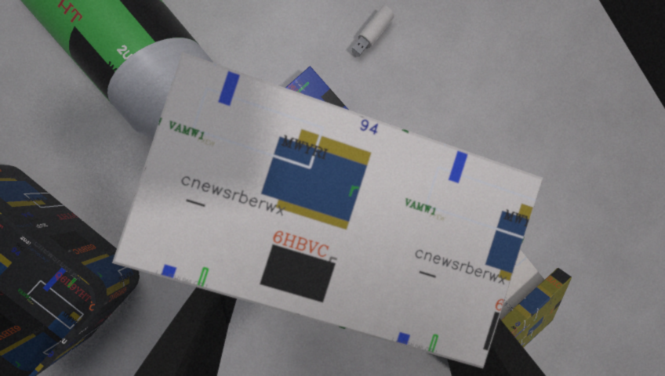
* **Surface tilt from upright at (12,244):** 90°
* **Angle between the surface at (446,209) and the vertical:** 90°
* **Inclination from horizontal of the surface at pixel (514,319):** 47°
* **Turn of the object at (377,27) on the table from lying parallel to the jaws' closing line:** 54°
